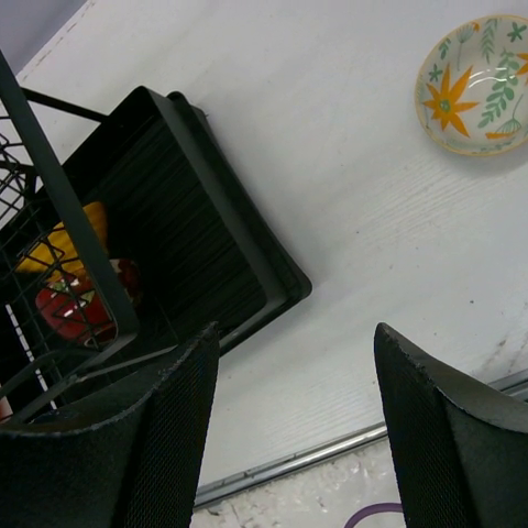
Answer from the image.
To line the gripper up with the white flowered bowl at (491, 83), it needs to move 182 mm to the right.
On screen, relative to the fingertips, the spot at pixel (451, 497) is lower.
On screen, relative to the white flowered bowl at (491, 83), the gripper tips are lower.
